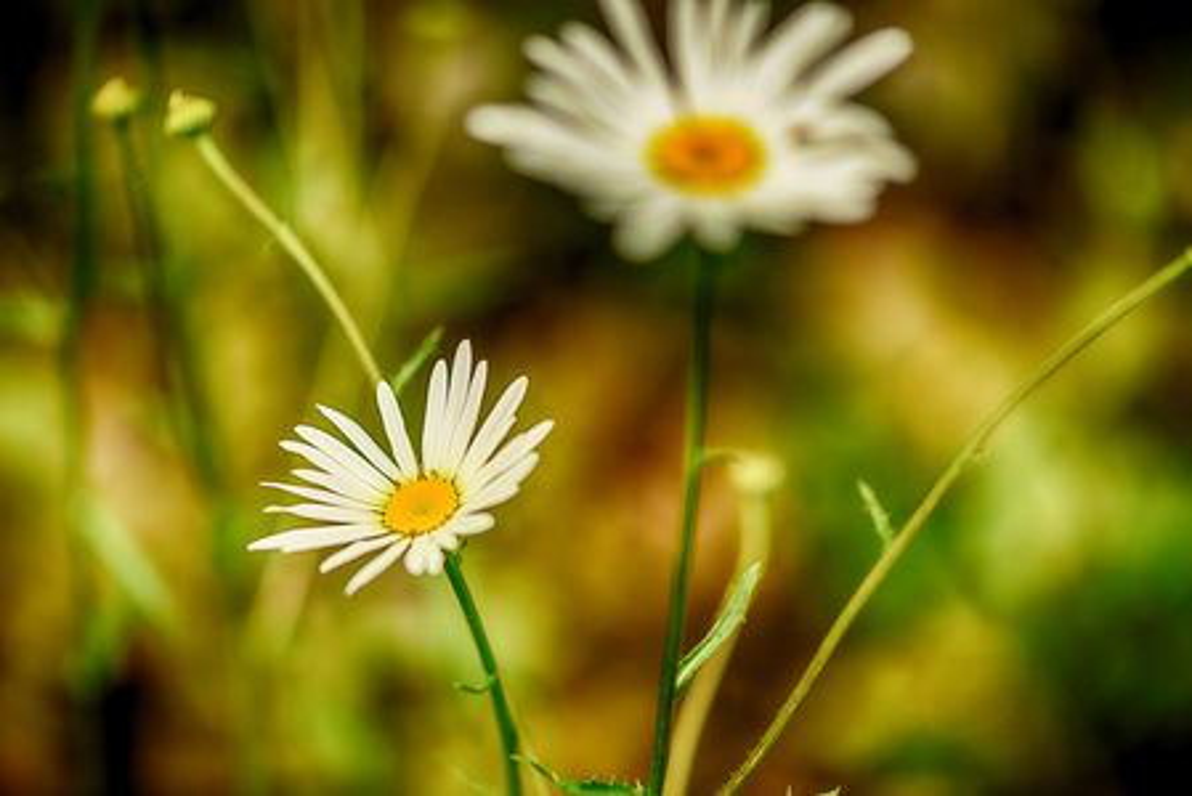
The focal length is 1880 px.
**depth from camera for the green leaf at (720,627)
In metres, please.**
Around 0.222 m.

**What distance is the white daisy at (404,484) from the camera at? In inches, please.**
I'd say 9.0 in.

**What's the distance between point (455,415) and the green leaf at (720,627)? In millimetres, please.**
Straight line: 41 mm.

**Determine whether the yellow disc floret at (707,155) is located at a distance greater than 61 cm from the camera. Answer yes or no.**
No.

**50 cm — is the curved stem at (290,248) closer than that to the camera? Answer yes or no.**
Yes.

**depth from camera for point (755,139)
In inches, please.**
Estimated at 9.8 in.

